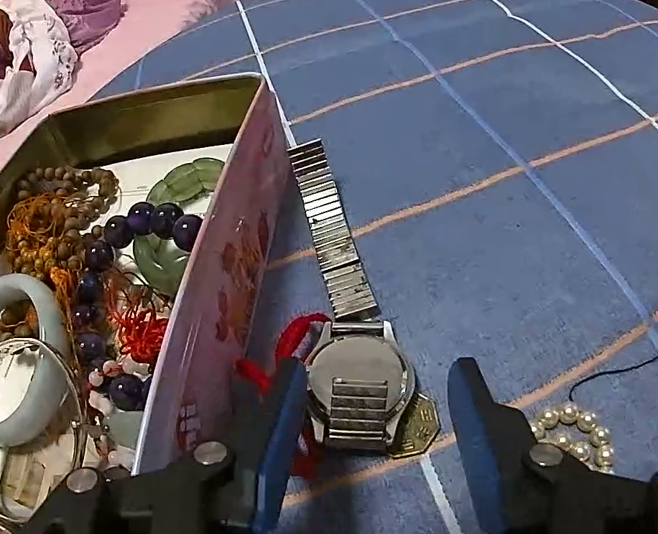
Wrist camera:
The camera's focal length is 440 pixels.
Along the viewing direction, how far away is the spot at pixel (116, 415)? I need it in cm.
~13.8 cm
Now find how far the spot at pixel (82, 458) is from the spot at pixel (647, 441). I need it in cm.
~18.8 cm
State how much farther from the camera the spot at pixel (74, 412) is than the spot at pixel (647, 441). I need it in cm.
~4.0 cm
Estimate how far from the lens the spot at pixel (85, 388) is. I need it in cm.
~14.0 cm
Distance from the spot at pixel (74, 412) to the spot at pixel (650, 434)? I need it in cm.
~20.2 cm
ok so the spot at pixel (513, 10) and the spot at pixel (650, 434), which one is further away from the camera in this shot
The spot at pixel (513, 10)
Estimate the real-world distance between the spot at pixel (513, 10) and the spot at pixel (85, 388). I need it in cm.
~34.6 cm
If I'm looking through this camera, how far away is the spot at pixel (82, 458)? I need it in cm.
~12.9 cm
